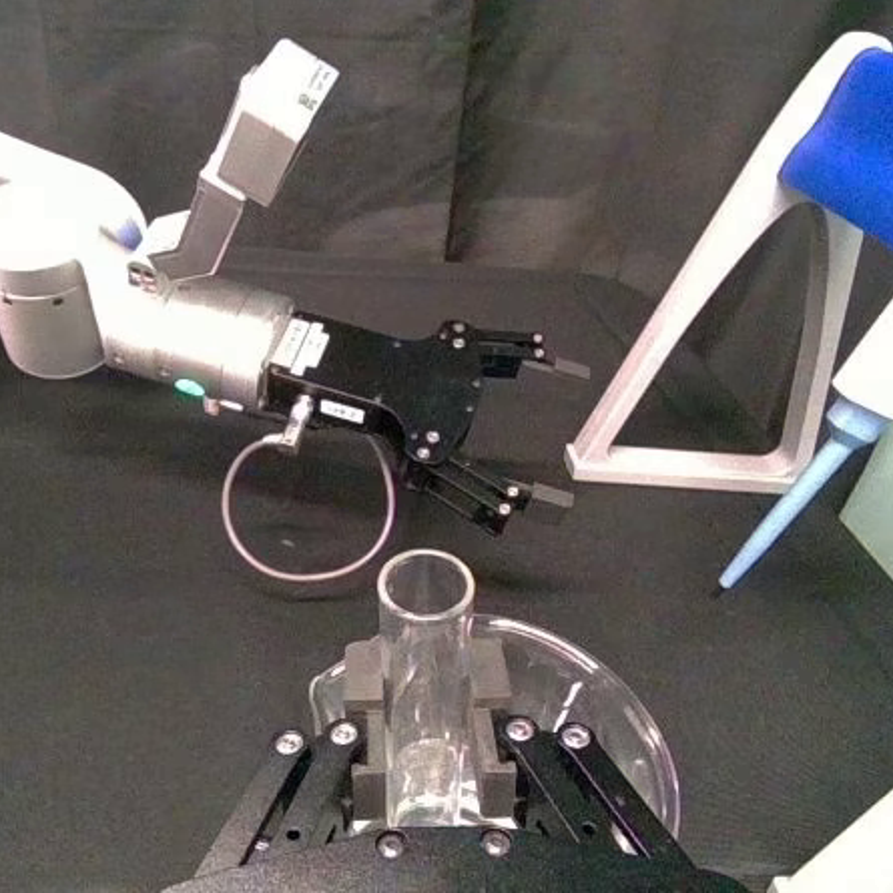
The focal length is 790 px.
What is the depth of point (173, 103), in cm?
72.5
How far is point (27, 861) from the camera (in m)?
0.284
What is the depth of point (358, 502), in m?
0.469
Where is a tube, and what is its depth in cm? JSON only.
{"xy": [426, 586], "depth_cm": 14.4}
